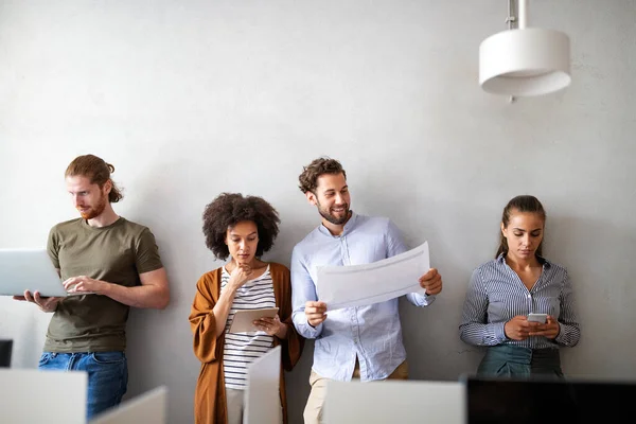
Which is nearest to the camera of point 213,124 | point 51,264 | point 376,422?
point 376,422

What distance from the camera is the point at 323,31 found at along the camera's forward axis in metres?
3.26

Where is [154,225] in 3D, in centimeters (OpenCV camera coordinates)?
(-98, 8, 340)

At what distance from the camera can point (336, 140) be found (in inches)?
126

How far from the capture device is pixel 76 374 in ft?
4.98

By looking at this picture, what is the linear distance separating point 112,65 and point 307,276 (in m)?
1.84

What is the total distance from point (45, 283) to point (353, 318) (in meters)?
1.53

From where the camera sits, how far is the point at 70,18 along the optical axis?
3592 millimetres

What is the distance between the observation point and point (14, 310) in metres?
3.56

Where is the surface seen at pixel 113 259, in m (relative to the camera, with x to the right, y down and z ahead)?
(-1.10, 0.26, 3.08)

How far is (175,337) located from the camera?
3.34 meters

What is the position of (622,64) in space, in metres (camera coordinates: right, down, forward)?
(1.61, -0.78, 3.00)

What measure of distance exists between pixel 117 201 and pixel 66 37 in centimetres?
113

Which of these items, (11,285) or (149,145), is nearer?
(11,285)

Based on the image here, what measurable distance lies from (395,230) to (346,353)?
2.19 feet

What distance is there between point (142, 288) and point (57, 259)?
569 millimetres

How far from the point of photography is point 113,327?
3.10m

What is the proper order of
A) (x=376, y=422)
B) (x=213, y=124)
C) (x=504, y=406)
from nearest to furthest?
(x=504, y=406) < (x=376, y=422) < (x=213, y=124)

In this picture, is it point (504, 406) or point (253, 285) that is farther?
point (253, 285)

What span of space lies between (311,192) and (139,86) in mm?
1351

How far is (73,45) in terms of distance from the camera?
358 cm

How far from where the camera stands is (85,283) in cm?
289
